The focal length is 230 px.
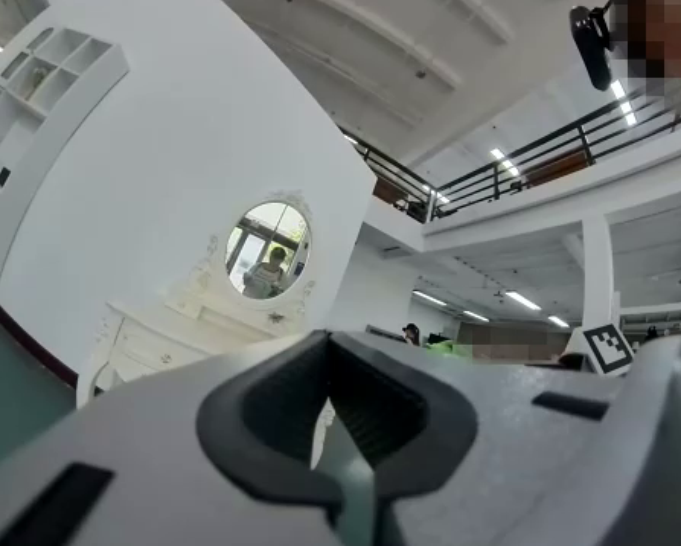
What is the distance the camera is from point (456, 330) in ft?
23.106

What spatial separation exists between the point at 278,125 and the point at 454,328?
7.539 metres

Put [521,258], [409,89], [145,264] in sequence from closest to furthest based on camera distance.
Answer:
[145,264] < [521,258] < [409,89]

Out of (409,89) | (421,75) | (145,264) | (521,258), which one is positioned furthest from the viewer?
(409,89)

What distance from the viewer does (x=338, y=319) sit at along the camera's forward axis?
448.3 centimetres

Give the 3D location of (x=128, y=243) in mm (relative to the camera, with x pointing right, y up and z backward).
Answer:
(-1131, 106, -952)

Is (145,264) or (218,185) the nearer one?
(145,264)

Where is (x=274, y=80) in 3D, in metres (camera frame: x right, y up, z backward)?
(-0.486, 1.417, -1.285)

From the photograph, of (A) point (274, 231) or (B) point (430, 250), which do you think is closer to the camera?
(A) point (274, 231)

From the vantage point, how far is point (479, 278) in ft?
14.544

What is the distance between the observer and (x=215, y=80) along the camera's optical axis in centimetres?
110.3

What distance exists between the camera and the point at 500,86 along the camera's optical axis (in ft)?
9.823

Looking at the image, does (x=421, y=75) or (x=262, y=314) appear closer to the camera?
(x=262, y=314)

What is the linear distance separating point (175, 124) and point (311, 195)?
997mm

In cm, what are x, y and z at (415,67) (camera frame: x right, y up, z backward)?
(178.8, 450.5, -376.7)

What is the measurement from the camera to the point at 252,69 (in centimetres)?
120.9

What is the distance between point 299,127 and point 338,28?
4664mm

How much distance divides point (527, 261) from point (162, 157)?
4721mm

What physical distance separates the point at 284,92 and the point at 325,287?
1.434m

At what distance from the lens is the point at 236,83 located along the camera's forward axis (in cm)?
116.8

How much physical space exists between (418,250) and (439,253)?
14.72 inches

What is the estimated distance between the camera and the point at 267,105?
1.267 meters

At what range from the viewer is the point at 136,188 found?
37.55 inches
